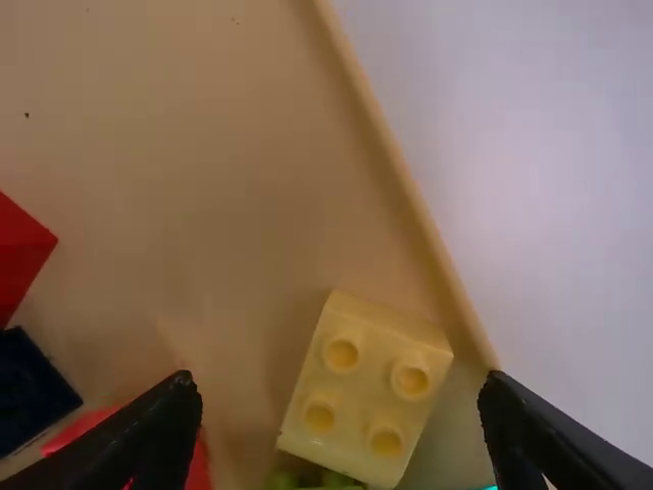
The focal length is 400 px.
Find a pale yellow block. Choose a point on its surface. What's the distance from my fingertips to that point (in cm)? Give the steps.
Where the fingertips would meet: at (337, 393), depth ≈ 9.5 cm
Pale yellow block: at (362, 398), depth ≈ 9.3 cm
Forward = object depth - fingertip depth = 9.3 - 9.5 = -0.2 cm
Right of the fingertips ≈ 0.6 cm
Down from the fingertips ≈ 0.1 cm
Distance = √(forward² + right² + down²) = √((-0.2)² + 0.6² + 0.1²) = 0.6 cm
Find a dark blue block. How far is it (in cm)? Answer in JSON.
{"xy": [30, 388], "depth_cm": 11.2}
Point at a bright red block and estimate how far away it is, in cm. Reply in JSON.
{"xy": [15, 256], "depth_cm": 10.9}
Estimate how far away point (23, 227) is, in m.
0.113
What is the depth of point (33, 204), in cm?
11.9
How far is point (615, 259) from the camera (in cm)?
10.3
